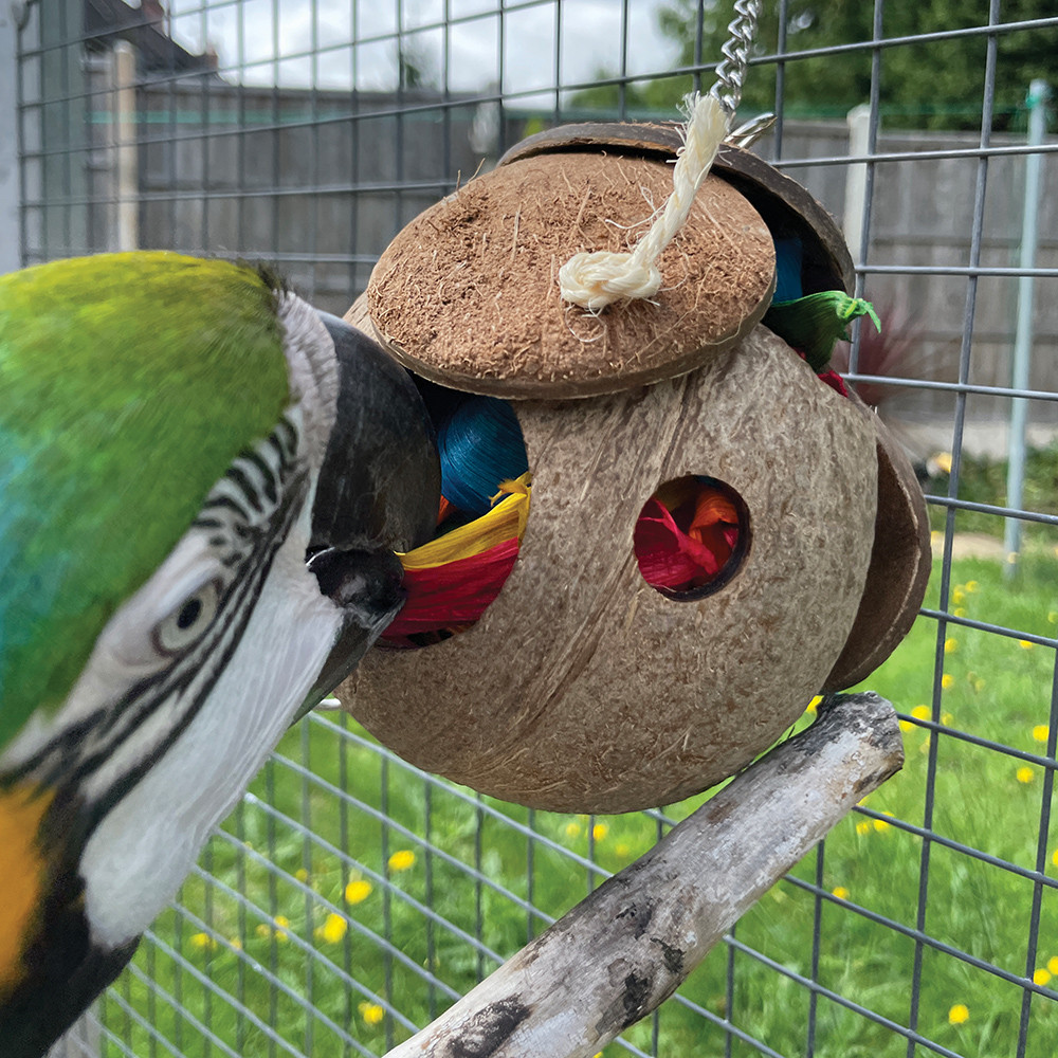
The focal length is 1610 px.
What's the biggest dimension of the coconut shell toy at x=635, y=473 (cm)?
I make the coconut shell toy at x=635, y=473 about 14.3 cm.

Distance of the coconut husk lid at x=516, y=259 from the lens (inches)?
That's 13.2 in.

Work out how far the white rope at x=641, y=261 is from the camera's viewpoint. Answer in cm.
I'd say 31.5 cm.

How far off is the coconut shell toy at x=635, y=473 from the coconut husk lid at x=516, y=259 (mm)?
Roughly 51 mm.

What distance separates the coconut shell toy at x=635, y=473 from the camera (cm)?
About 33.1 cm from the camera.

